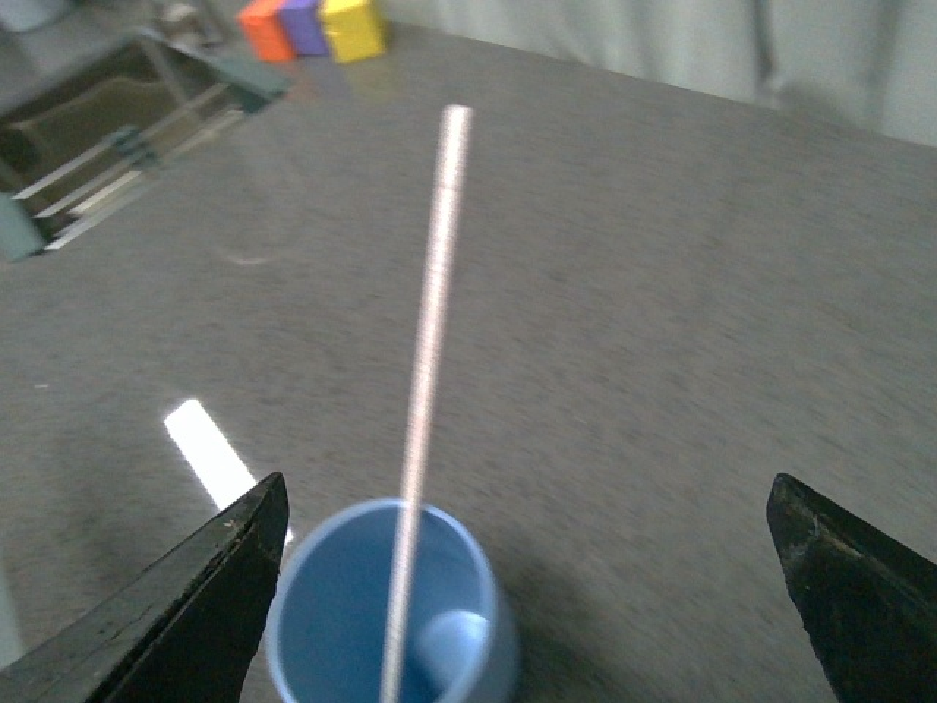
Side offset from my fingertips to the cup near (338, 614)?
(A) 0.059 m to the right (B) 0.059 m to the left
B

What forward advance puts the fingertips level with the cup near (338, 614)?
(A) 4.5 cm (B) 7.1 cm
B

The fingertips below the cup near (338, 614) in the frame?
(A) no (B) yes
A

